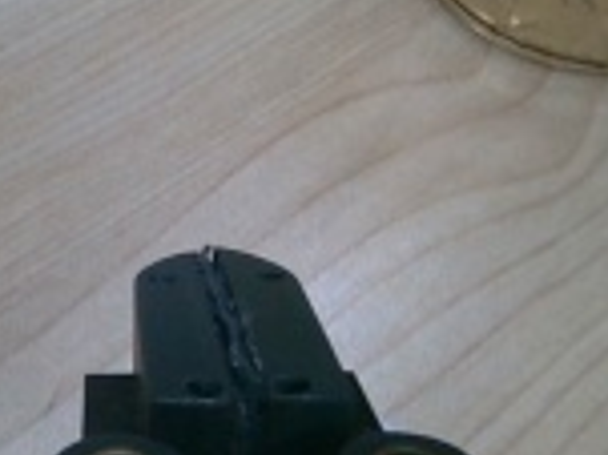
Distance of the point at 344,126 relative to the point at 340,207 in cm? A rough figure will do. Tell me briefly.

About 2 centimeters.

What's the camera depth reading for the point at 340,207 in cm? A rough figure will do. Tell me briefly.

Somewhere near 16 centimeters.

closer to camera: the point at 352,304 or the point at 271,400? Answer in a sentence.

The point at 271,400 is the nearer one.

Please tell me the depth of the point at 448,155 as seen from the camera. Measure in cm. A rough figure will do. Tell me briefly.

About 17 centimeters.

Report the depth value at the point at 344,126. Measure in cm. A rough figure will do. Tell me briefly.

Estimated at 17 centimeters.

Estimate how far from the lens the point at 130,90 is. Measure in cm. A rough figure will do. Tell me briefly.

Somewhere near 17 centimeters.

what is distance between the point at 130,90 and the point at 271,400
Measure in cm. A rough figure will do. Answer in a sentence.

They're about 10 centimeters apart.

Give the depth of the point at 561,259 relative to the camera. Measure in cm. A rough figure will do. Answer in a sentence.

The point at 561,259 sits about 17 centimeters away.

